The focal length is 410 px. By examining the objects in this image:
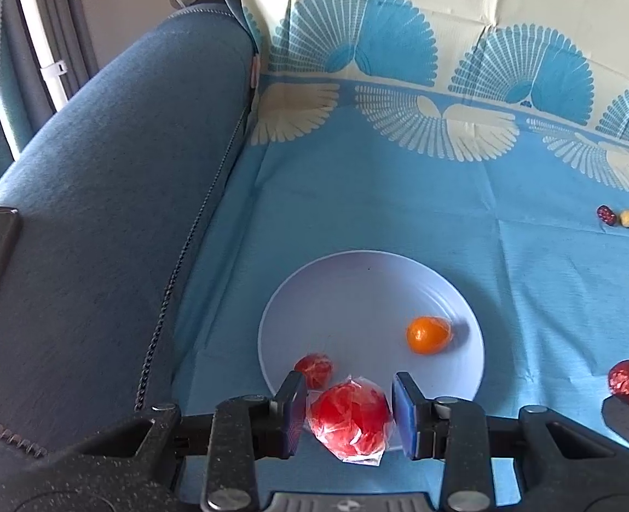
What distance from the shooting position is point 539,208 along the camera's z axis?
1.565 ft

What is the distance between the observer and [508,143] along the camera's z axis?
56.3 cm

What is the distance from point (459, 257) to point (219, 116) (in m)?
0.326

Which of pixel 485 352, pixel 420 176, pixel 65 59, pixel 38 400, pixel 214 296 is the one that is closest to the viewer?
pixel 38 400

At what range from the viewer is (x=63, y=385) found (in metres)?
0.210

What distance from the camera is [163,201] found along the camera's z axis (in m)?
0.351

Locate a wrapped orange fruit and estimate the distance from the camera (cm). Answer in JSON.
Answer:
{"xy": [428, 334], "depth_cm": 33.3}

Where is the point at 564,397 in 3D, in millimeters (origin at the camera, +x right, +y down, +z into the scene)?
(232, 131, 312)

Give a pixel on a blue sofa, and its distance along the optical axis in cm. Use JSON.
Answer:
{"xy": [107, 223], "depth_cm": 28.3}

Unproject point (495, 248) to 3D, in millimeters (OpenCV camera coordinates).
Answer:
(207, -11, 435)

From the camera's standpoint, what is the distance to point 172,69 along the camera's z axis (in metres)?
0.417

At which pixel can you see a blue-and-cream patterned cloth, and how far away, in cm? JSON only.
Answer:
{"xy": [419, 202], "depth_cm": 48.1}

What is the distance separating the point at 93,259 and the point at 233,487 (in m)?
0.251

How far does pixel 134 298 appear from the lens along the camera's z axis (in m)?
0.294

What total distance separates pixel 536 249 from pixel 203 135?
408 mm

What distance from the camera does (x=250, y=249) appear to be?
0.423 meters

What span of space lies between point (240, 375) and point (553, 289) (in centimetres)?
34.0

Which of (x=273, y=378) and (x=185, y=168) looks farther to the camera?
(x=185, y=168)

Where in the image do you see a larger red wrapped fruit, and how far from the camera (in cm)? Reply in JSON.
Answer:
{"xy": [350, 421], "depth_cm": 12.6}

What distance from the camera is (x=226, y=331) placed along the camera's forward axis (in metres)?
0.355

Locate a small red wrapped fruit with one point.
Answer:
(315, 369)

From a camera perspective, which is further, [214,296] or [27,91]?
[27,91]

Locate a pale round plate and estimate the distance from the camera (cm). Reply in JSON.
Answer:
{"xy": [342, 289], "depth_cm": 38.5}
